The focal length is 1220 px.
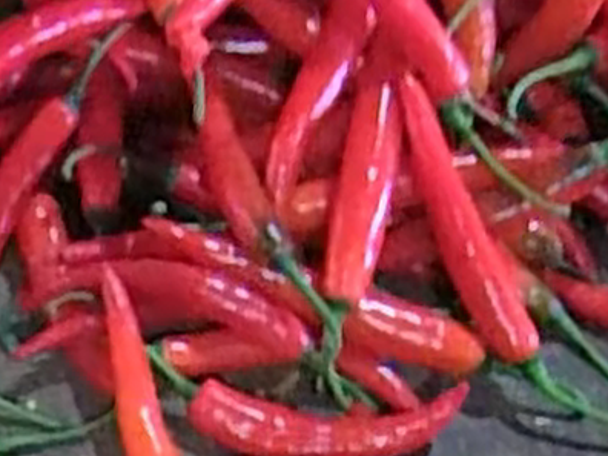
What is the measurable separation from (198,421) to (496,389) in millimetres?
118

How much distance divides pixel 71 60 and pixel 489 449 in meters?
0.238

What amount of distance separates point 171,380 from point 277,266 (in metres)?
0.061

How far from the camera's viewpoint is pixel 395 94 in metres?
0.477

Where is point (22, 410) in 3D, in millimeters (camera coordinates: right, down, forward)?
(-109, 71, 465)

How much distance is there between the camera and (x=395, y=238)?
1.665ft

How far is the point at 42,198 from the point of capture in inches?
19.70

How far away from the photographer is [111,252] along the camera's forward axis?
1.555 feet

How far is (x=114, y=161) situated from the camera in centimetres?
49.3

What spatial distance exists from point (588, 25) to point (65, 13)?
0.213 m

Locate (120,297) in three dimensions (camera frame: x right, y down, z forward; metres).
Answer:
(-0.070, 0.026, 0.460)

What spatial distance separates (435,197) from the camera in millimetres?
484

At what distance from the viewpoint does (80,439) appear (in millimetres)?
462

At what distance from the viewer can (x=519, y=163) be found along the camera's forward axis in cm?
49.7

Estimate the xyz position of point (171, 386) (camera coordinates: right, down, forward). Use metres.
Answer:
(-0.052, 0.062, 0.473)

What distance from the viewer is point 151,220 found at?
47.2 centimetres

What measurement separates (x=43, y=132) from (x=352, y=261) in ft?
0.457

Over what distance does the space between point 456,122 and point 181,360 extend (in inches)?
5.80
